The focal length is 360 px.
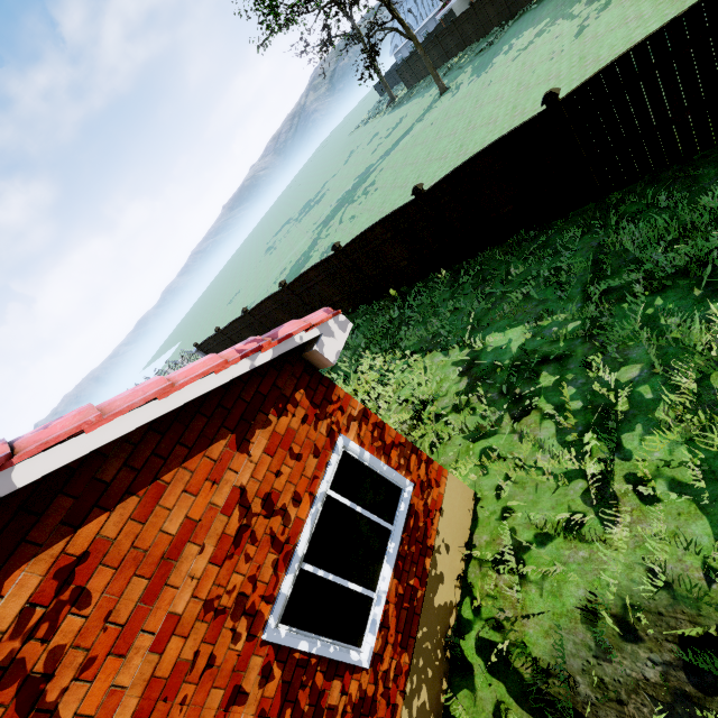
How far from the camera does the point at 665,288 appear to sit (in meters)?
5.62

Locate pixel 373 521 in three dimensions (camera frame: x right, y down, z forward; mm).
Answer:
(168, 1946, 4309)

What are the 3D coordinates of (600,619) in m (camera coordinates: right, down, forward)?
(2.62, 2.83, 3.89)

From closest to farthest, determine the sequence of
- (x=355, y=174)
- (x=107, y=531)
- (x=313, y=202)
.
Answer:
(x=107, y=531)
(x=355, y=174)
(x=313, y=202)

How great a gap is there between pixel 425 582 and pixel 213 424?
346 cm

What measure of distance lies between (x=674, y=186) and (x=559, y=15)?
19061 mm

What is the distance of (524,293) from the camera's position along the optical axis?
307 inches

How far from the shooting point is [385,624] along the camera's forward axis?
4086mm

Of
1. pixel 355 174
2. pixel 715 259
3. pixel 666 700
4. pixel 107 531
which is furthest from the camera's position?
pixel 355 174

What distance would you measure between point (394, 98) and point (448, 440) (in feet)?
173

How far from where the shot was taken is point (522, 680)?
13.3ft

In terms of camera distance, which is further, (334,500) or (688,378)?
(688,378)

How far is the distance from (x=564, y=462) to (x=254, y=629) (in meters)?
4.43

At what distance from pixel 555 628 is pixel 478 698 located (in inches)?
48.9

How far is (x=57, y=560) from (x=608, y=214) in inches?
386

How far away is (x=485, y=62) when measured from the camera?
24.0 metres

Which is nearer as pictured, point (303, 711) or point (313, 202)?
point (303, 711)

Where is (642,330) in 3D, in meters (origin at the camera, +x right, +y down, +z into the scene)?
(4.19, -0.42, 5.32)

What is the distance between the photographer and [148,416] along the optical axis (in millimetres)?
2680

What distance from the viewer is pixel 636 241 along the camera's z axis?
20.3 ft

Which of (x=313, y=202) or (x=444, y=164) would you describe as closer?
(x=444, y=164)

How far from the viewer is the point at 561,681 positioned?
3.82 m

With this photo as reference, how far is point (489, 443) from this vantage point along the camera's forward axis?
617cm
